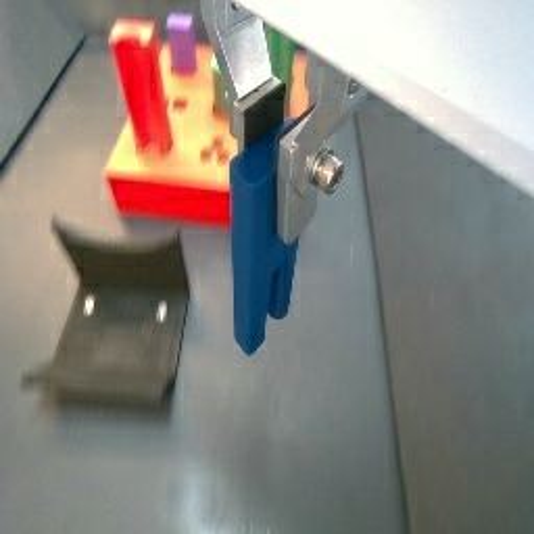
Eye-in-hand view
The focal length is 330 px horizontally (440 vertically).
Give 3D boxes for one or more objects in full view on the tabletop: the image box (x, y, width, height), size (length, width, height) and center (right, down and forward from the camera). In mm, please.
- black metal bracket: [23, 219, 167, 188], [119, 105, 61], [-143, 39, 300] mm

